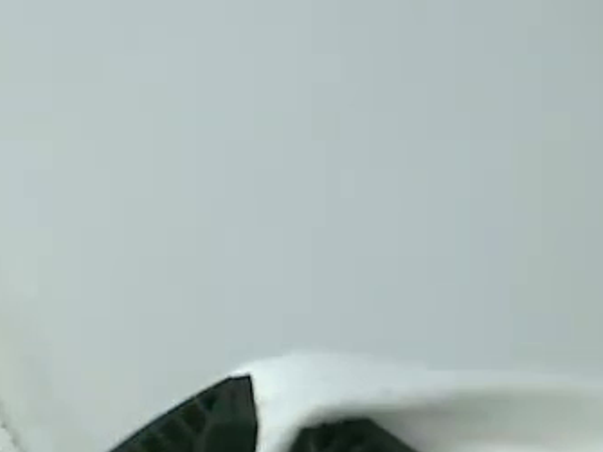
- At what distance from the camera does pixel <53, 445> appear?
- Somewhere near 64.8cm.
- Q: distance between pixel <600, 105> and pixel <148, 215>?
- 34.4cm
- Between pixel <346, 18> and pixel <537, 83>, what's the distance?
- Roughly 14.6cm.
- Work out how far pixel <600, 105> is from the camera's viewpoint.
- I'd say 57.6cm.
